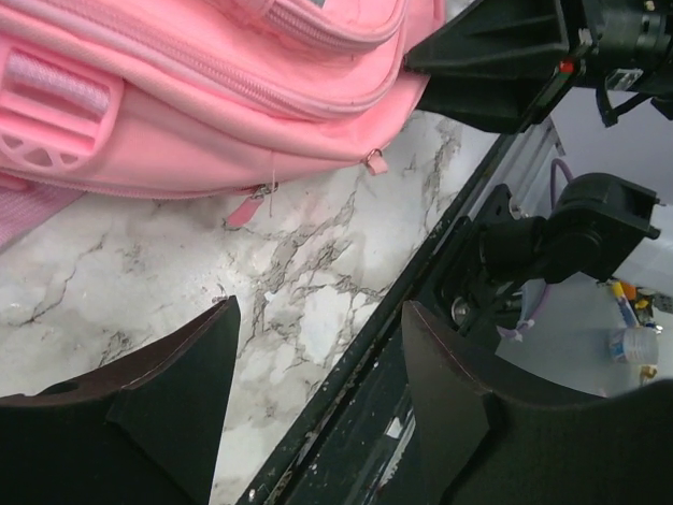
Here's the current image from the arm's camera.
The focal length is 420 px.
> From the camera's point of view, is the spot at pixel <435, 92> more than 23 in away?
No
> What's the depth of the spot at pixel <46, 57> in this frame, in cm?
12.4 cm
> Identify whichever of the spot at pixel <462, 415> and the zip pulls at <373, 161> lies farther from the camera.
The zip pulls at <373, 161>
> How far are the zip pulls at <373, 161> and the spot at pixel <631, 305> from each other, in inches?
31.6 in
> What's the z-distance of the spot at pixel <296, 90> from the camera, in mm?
174 mm
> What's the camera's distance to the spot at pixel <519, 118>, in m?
0.266 m
